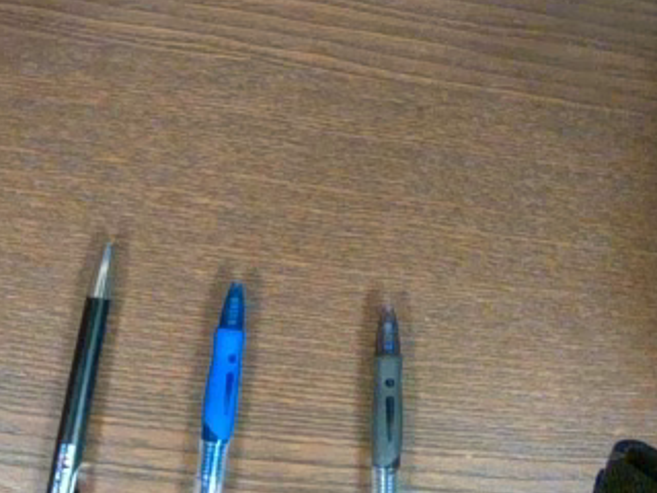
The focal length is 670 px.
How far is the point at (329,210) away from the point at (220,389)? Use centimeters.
7.8 centimeters

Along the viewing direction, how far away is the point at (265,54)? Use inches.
I'd say 10.1 inches.

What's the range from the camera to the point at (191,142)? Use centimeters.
Close to 25.3 centimeters.

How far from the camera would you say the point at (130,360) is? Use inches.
9.8 inches from the camera.

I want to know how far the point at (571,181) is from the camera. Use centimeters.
Maybe 26.1 centimeters.

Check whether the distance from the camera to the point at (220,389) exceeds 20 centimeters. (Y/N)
Y.

